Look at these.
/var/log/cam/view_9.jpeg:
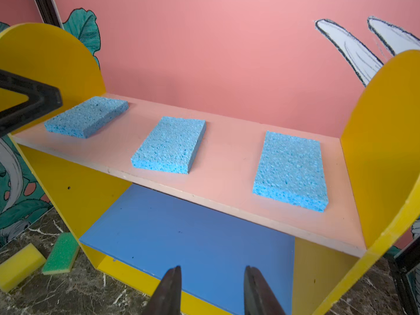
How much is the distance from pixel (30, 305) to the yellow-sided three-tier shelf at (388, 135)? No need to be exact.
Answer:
78cm
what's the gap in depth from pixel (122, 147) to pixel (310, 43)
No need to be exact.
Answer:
16cm
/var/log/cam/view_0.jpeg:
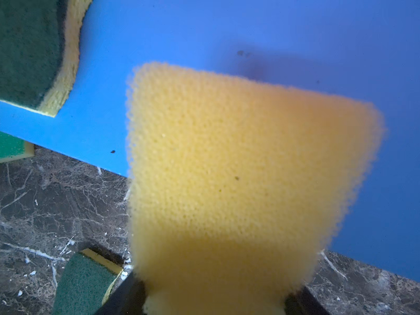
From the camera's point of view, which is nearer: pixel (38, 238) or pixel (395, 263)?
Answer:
Pixel (395, 263)
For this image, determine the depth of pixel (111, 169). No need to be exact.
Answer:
13cm
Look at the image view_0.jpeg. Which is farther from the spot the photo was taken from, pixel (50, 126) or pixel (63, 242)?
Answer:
Pixel (63, 242)
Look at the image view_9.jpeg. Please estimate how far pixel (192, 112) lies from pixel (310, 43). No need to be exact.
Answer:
31cm
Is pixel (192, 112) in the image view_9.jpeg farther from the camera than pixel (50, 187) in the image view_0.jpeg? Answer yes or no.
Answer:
Yes
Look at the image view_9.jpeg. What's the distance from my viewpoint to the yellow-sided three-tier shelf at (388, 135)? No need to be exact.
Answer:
19cm
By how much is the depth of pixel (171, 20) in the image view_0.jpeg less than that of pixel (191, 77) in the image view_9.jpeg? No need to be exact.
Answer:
46cm
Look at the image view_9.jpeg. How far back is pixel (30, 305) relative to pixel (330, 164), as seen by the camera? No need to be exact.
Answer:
21cm
